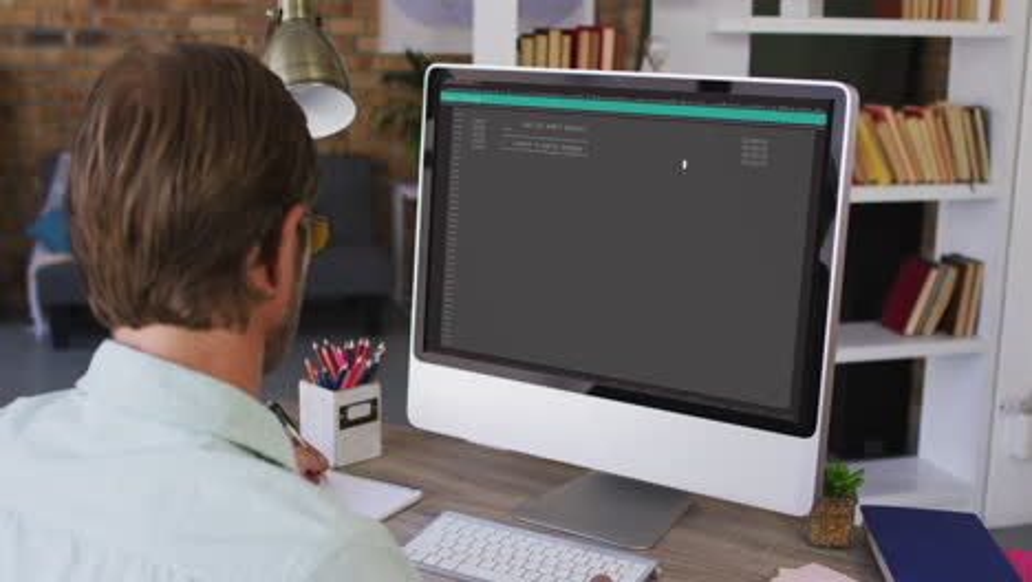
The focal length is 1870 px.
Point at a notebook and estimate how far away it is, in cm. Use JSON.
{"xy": [369, 494], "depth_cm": 212.3}
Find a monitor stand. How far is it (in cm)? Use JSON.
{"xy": [607, 510], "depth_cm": 207.1}
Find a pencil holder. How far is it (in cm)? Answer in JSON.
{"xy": [342, 422], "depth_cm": 222.7}
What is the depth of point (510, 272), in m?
2.084
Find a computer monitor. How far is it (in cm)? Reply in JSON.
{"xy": [633, 283], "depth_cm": 200.9}
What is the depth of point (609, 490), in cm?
212.7
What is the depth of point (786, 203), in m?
1.923
